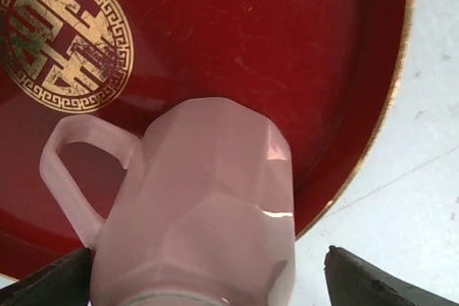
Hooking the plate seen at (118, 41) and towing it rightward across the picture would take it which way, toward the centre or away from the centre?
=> Toward the centre.
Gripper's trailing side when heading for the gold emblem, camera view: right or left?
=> Right.
